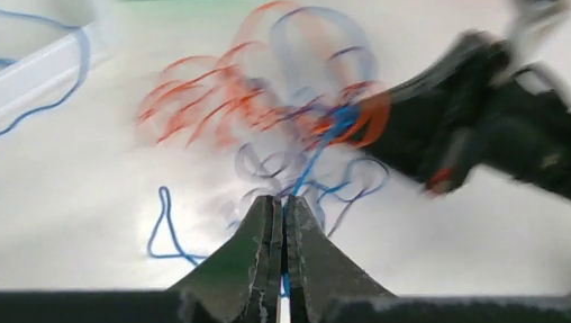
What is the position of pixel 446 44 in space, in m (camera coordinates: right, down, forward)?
(0.175, -0.127, 0.525)

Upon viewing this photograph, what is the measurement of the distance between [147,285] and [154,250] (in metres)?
0.03

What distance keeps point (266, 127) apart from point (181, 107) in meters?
0.08

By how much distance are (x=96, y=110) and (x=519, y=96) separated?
0.30 metres

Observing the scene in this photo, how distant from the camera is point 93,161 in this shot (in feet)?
1.20

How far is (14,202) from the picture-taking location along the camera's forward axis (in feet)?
1.12

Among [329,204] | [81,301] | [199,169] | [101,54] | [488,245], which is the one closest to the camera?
[81,301]

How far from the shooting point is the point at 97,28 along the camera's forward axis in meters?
0.34

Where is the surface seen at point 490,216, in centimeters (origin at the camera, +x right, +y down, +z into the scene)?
(21.6, 5.8, 51.3)

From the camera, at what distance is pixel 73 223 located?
0.35 metres

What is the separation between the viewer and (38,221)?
0.35 meters

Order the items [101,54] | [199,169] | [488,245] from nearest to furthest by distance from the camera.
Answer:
[101,54] < [199,169] < [488,245]

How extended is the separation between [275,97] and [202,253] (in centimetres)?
14.9

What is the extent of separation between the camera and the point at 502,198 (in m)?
0.52

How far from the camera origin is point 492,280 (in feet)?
1.65

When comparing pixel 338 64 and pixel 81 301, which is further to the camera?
pixel 338 64

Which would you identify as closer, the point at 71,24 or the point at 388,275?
the point at 71,24

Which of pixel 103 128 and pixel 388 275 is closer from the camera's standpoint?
pixel 103 128

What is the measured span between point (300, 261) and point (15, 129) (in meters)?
0.33

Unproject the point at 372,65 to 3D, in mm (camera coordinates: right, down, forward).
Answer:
(86, -95, 482)

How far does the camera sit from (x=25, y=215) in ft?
1.13

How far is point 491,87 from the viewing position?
292mm

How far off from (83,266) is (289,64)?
239 mm
